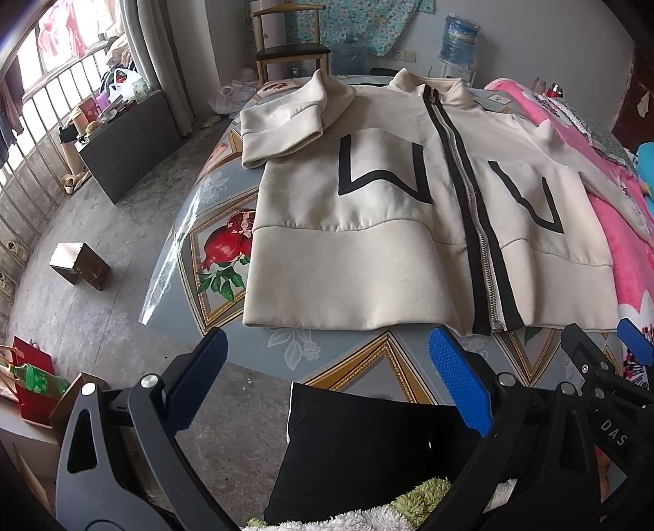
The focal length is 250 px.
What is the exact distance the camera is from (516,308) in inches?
6.48

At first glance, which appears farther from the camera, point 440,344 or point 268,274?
point 268,274

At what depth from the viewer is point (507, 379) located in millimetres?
61

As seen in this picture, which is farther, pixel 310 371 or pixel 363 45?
pixel 363 45

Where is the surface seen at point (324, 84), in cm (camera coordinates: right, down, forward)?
(-0.7, -28.9, 34.0)

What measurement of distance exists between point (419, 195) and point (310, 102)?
195 mm

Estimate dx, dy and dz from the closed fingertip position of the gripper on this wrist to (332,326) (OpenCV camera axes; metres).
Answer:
(0.003, 0.015, 0.053)

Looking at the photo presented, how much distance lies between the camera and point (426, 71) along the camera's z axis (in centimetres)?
145.5

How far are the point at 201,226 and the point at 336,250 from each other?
15.3 cm

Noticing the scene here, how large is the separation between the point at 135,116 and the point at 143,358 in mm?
1148

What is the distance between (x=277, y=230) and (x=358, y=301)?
0.312 ft

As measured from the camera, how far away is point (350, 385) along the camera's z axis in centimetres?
17.3

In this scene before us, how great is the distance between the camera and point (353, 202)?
0.24 metres

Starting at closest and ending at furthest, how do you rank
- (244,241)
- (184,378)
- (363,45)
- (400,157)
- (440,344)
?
(184,378), (440,344), (244,241), (400,157), (363,45)

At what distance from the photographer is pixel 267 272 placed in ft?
0.66

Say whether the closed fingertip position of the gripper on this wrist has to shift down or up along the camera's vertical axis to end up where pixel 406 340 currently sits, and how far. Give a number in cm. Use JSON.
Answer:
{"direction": "down", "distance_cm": 2.8}

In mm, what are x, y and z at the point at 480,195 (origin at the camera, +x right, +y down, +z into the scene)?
(173, -74, 241)

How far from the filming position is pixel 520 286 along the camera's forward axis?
0.560 feet

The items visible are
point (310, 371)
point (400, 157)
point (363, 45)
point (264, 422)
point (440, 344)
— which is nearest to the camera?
point (440, 344)

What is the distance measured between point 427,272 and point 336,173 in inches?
5.90

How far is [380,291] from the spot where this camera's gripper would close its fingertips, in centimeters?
7.1

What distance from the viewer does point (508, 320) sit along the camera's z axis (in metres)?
0.16

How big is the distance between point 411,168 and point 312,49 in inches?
51.74

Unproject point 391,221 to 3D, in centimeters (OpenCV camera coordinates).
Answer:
(5.4, -3.3, 21.1)

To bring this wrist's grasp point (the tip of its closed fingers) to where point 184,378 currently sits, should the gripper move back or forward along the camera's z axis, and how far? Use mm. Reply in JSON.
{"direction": "back", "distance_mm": 63}

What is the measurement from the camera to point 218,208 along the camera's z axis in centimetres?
26.2

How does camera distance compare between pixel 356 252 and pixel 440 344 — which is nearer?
pixel 440 344
